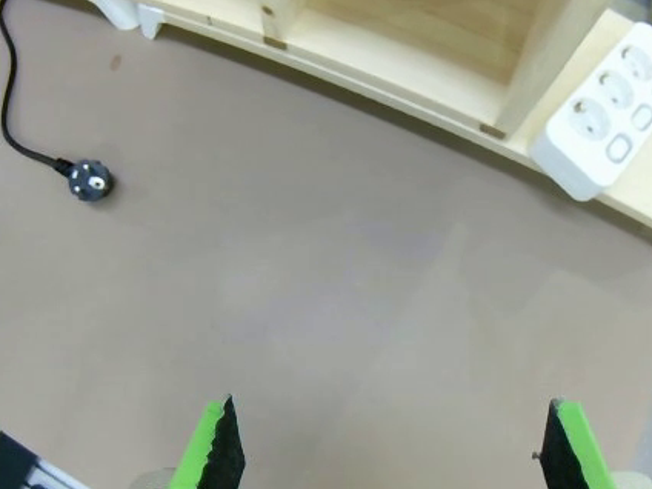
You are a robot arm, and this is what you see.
How far is the point at (537, 479) from where the picture was taken? No need to be exact. Spell it out.
Answer:
Four hundred seventeen millimetres
The point at (13, 448) or the point at (523, 289), farther from camera?
Answer:
The point at (13, 448)
depth of the point at (508, 282)
No need to be exact. Spell it out.
Answer:
Four hundred fifty-eight millimetres
What distance separates the point at (234, 177) from the camera? No need to be exact. Spell it out.
Answer:
Four hundred eighty-one millimetres
Let me know the depth of the point at (163, 20). No need to be exact. Spell it out.
Answer:
Four hundred seventy-eight millimetres
What's the camera depth reading for the point at (375, 23)? No need to be exact. Spell it out.
Answer:
Four hundred thirty-eight millimetres
